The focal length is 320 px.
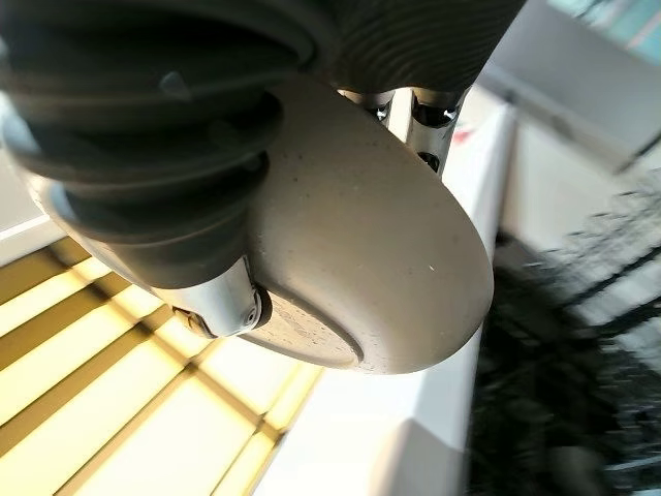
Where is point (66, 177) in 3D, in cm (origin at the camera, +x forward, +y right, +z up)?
(4.7, -3.6, 1.2)

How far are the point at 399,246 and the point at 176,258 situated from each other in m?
0.052

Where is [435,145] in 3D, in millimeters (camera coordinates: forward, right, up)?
(130, 47, 47)

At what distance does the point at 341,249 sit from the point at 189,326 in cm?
5.0

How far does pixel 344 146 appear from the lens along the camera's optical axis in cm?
7.5

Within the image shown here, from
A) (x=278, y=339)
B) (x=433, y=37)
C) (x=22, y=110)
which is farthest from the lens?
(x=278, y=339)

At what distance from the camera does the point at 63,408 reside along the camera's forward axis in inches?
25.48

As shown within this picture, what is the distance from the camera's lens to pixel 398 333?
9.9 cm

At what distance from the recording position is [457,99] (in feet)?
0.333

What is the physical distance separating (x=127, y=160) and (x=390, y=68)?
0.201ft

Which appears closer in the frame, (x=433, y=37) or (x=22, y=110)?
(x=22, y=110)

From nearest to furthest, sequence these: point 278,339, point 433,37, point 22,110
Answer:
point 22,110 < point 433,37 < point 278,339

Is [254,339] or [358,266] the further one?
[254,339]

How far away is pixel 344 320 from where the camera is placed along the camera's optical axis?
9.8 cm

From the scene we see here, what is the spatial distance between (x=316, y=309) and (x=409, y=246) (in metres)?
0.032

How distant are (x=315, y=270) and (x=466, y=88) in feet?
0.220

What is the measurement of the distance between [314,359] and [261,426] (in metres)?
0.647

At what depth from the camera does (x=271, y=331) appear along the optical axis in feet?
0.456

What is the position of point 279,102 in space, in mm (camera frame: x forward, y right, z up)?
(60, -7, 30)

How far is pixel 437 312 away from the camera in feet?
0.318

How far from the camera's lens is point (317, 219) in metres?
0.078

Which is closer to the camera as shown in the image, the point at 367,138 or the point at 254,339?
the point at 367,138

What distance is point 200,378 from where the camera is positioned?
0.741 m
